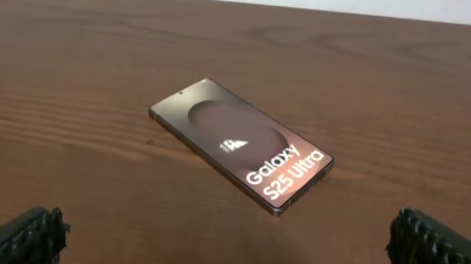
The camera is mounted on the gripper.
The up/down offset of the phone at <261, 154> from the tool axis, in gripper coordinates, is 120 millimetres down.
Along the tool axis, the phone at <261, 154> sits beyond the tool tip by 203 millimetres.
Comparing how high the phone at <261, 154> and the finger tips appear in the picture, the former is higher.
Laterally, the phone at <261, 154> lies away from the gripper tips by 28 millimetres to the right.
